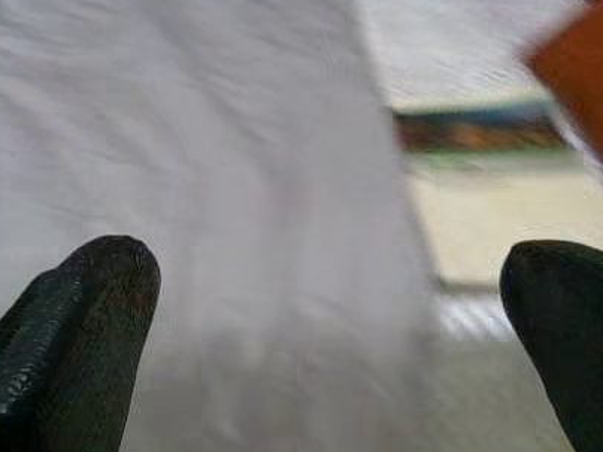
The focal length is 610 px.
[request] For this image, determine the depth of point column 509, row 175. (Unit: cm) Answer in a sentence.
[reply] From where the picture was taken, point column 509, row 175 is about 61.1 cm away.
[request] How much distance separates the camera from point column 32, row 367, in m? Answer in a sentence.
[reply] Relative to the camera, point column 32, row 367 sits at a depth of 0.063 m.
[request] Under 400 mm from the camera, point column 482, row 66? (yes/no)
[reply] No
